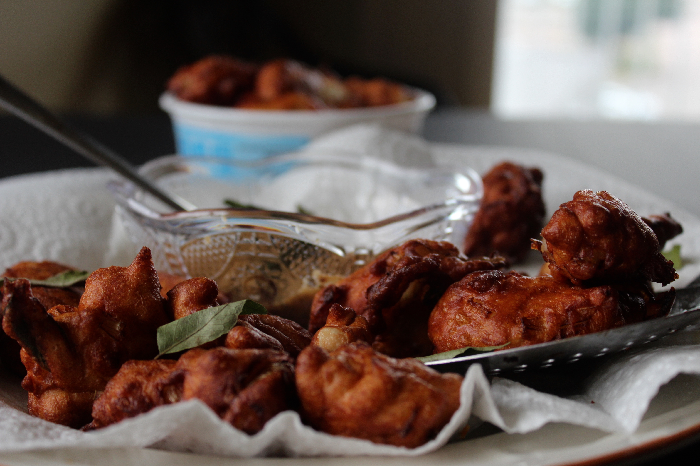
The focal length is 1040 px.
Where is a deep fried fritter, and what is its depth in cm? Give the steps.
Pixel: (206, 382)
Endpoints: (102, 393), (292, 381)
Apparent size = sqrt((292 - 102)^2 + (393 - 381)^2) = 190 px
True size ≈ 4.6 cm
Depth = focal length * true size / apparent size = 1040 * 4.6 / 190 = 25.2 cm
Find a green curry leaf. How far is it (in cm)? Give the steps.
Pixel: (202, 325)
Endpoints: (159, 344), (261, 304)
Apparent size = sqrt((261 - 159)^2 + (344 - 304)^2) = 110 px
True size ≈ 2.8 cm
Depth = focal length * true size / apparent size = 1040 * 2.8 / 110 = 26.5 cm
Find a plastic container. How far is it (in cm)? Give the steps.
Pixel: (290, 219)
Endpoints: (128, 230), (478, 205)
Apparent size = sqrt((478 - 128)^2 + (230 - 205)^2) = 351 px
True size ≈ 12.0 cm
Depth = focal length * true size / apparent size = 1040 * 12.0 / 351 = 35.6 cm
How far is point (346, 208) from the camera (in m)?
0.466
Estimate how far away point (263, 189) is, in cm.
47.4
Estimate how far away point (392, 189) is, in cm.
46.3
